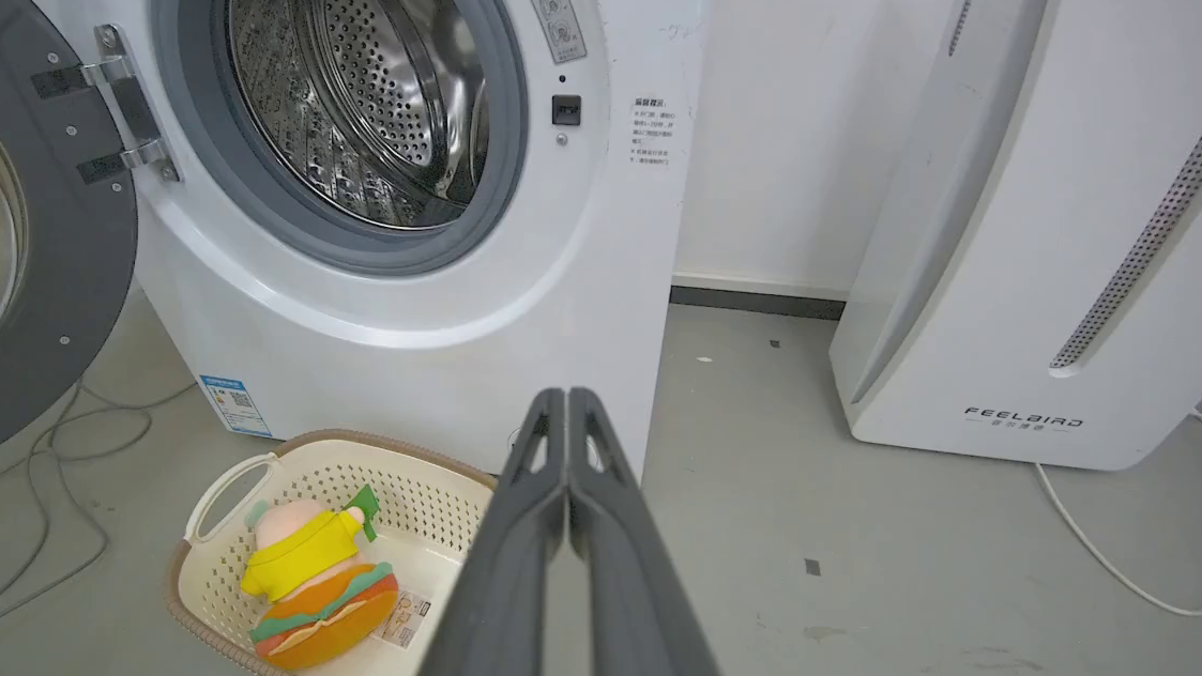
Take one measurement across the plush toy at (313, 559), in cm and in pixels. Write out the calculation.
Real span ≈ 16.3 cm
Opposite edges: (303, 500), (332, 657)
Span in the image = √((332 − 303)² + (657 − 500)²) = 160 px
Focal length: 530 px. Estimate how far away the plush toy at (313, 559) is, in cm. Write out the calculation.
Distance from the camera = focal length × real span / span in the image = 530 × 16.3 / 160 = 54.0 cm
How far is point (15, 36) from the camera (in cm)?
38.3
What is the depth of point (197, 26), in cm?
44.9
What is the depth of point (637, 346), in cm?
51.2
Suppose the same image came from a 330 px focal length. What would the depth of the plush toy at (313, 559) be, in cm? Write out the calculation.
Distance from the camera = focal length × real span / span in the image = 330 × 16.3 / 160 = 33.6 cm
